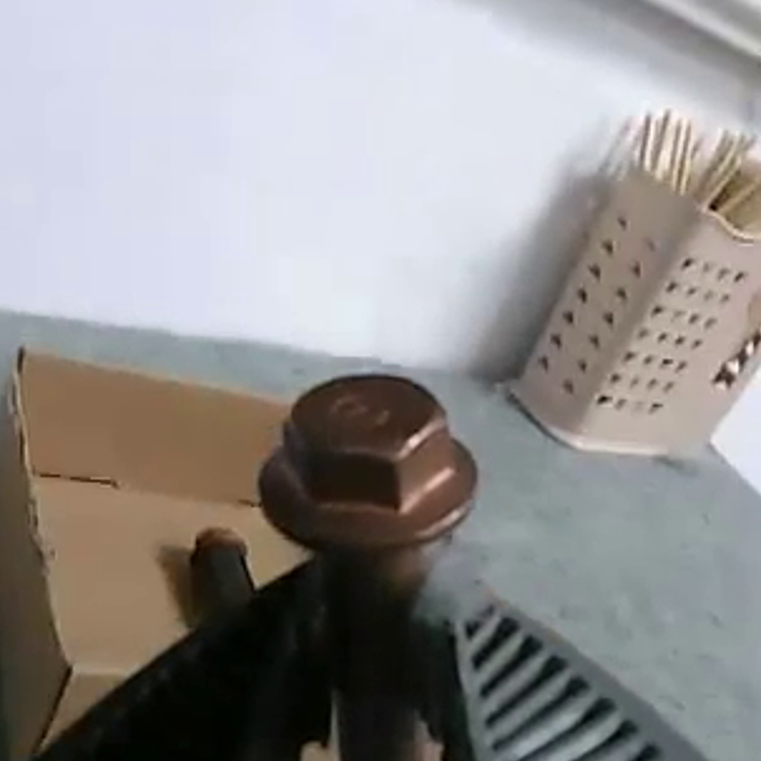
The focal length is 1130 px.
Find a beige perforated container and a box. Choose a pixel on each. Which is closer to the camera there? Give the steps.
Beige perforated container: at (671, 310), depth ≈ 66.5 cm
Box: at (114, 465), depth ≈ 42.1 cm
Depths: 42.1 < 66.5
Answer: box
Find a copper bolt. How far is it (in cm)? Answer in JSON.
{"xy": [352, 503], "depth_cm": 11.4}
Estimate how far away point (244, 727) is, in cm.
10.4
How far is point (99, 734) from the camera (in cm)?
10.2
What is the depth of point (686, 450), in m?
0.762
